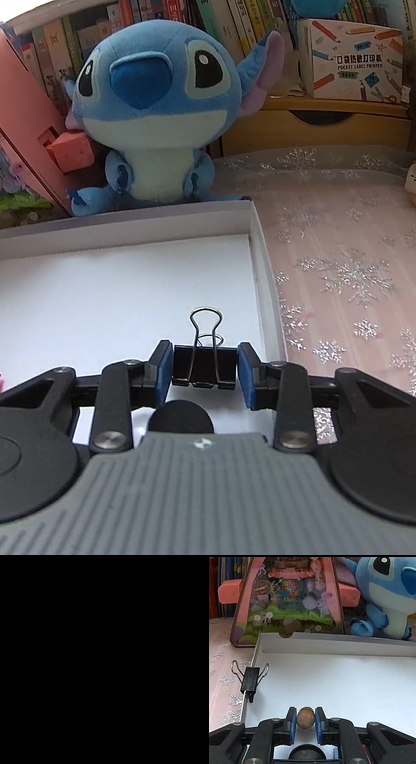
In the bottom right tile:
The range from the camera to the brown nut at (306, 718) is 15 centimeters.
The range from the camera to the pink triangular toy house at (289, 586) is 23 centimeters.
The range from the camera to the shallow white box at (355, 652) is 27 centimeters.
The range from the camera to the spot at pixel (275, 570) is 22 centimeters.
The range from the camera to the spot at pixel (304, 754) is 14 centimeters.
